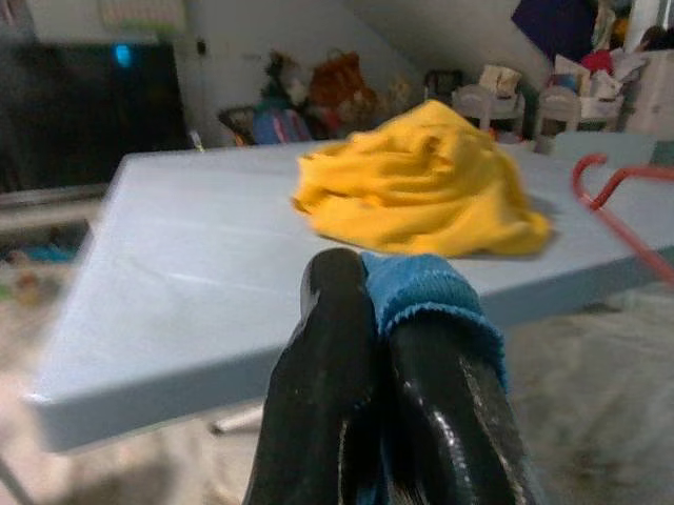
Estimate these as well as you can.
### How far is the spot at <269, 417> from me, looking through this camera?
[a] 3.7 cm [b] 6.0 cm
[b]

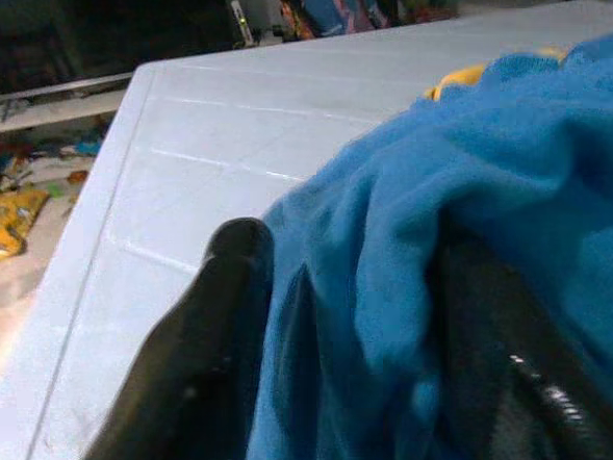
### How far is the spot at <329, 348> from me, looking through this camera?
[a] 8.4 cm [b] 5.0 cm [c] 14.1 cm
[a]

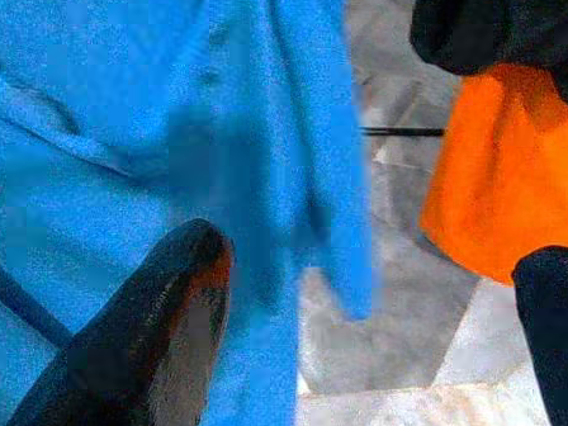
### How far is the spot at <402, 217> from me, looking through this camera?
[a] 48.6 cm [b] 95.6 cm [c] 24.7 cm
[b]

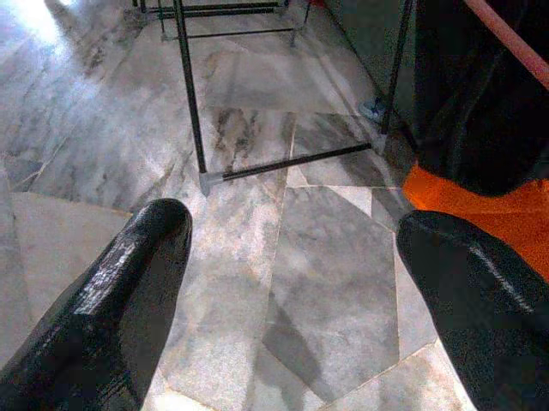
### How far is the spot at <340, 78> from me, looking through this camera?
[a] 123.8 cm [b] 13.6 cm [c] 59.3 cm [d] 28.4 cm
[a]

